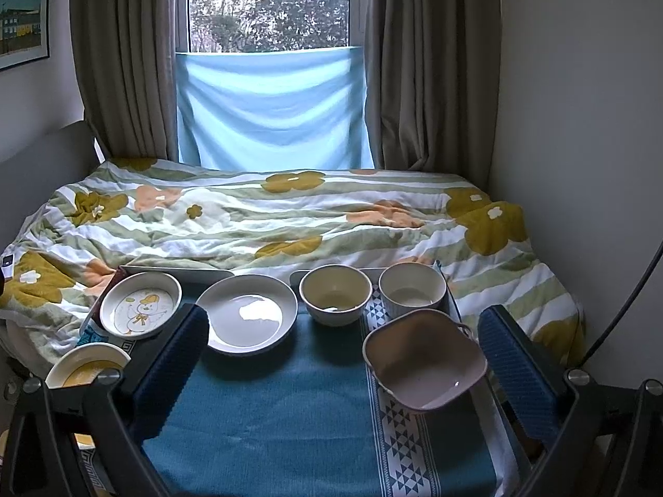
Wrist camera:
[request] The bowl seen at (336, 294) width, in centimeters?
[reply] Maybe 11.5 cm.
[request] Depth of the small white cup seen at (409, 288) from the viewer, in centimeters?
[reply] Maybe 55.5 cm.
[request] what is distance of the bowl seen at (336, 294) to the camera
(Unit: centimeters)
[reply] 54.3 cm from the camera.
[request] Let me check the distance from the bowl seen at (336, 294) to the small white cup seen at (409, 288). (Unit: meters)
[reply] The distance is about 0.130 m.
